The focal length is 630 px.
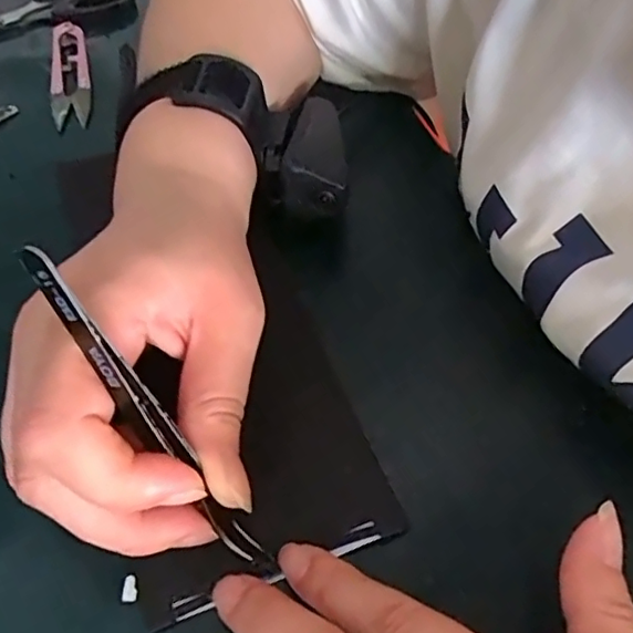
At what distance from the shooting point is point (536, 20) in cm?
23.2

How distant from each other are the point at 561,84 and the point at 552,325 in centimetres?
8.5

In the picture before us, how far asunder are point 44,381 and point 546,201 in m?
0.175

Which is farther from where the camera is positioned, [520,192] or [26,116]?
[26,116]

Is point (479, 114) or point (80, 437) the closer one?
point (80, 437)

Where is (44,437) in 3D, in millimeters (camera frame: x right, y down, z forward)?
(-66, 29, 153)

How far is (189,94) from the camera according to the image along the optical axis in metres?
0.262

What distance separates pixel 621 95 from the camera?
205 mm

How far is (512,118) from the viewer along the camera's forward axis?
0.243 metres

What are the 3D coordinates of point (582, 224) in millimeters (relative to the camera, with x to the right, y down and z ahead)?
(93, -32, 221)

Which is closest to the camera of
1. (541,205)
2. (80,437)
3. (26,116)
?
(80,437)

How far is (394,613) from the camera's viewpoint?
0.531 feet

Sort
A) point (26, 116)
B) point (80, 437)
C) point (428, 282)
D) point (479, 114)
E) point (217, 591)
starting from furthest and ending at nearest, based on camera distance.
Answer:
point (26, 116)
point (428, 282)
point (479, 114)
point (217, 591)
point (80, 437)

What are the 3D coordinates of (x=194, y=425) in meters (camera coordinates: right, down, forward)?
(-0.036, 0.032, 0.186)

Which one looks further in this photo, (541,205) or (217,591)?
(541,205)

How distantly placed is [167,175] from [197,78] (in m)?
0.054

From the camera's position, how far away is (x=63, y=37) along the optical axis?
0.399 metres

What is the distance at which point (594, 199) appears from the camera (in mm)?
218

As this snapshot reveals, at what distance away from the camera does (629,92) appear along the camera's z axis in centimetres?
20.3

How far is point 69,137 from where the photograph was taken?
34.9cm

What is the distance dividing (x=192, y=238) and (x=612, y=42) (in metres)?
0.148

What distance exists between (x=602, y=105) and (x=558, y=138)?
0.017m

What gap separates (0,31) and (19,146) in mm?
127
